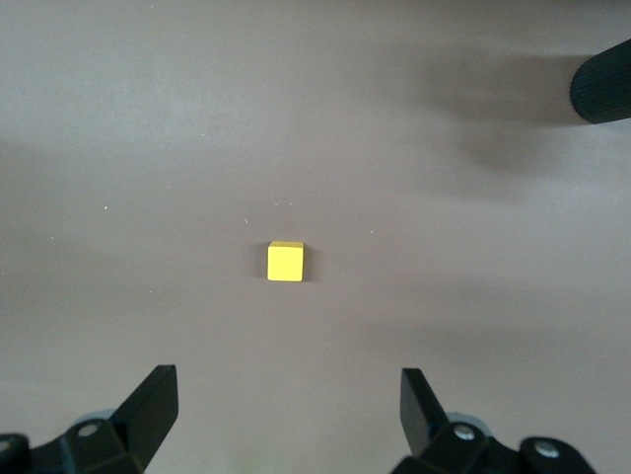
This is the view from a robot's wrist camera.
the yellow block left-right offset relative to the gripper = left: 31 mm
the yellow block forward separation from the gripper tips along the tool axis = 383 mm
